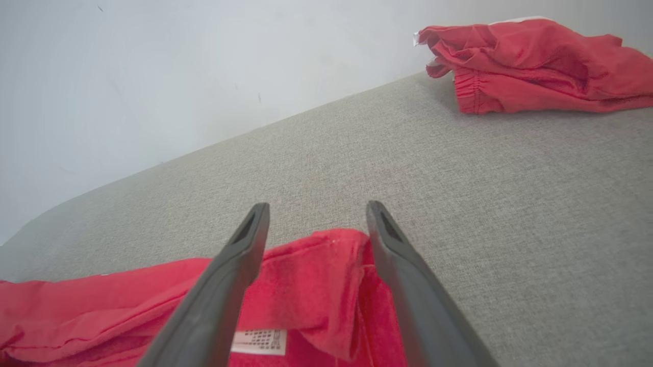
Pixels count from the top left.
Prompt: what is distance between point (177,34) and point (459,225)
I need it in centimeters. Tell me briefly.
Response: Around 57.7 cm.

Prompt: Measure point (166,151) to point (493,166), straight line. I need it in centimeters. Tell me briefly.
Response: Straight line: 68.1 cm.

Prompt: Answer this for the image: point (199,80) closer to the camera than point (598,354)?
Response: no

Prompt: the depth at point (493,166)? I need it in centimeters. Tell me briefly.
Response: Point (493,166) sits about 17.6 cm away.

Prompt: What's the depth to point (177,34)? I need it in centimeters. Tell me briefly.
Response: Depth: 45.7 cm.

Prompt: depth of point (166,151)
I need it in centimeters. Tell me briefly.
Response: It's about 61.0 cm away.

